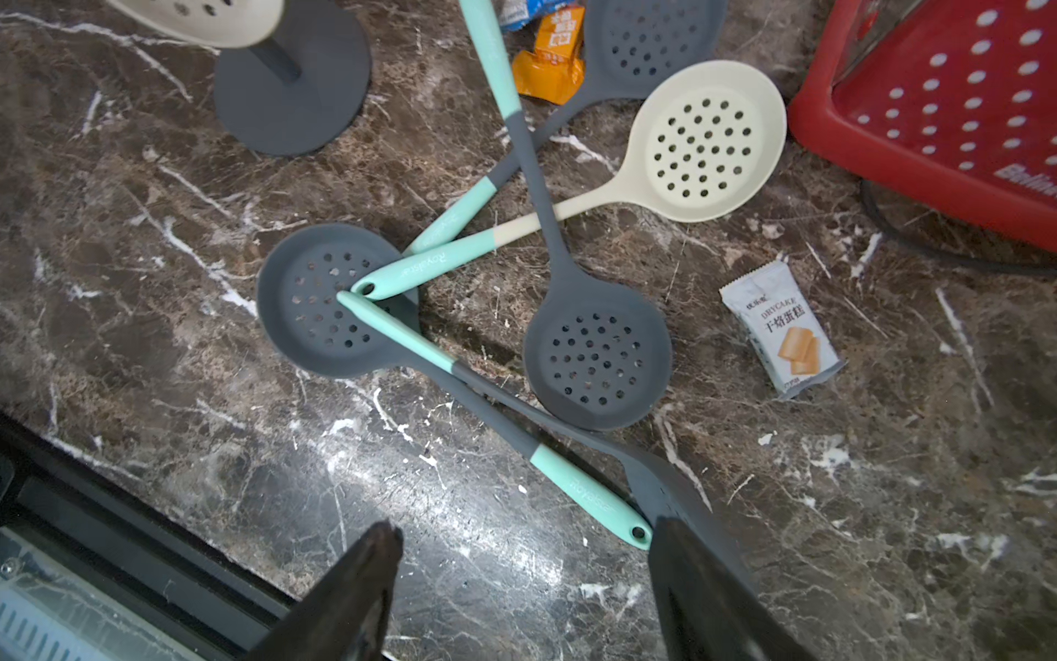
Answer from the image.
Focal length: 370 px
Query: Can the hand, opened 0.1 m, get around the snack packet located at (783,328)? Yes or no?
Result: yes
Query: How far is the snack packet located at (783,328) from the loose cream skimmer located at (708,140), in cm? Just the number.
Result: 14.0
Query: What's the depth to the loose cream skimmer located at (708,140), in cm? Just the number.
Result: 27.6
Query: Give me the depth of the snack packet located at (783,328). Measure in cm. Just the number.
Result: 26.3
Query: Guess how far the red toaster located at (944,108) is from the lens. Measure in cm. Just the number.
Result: 21.7
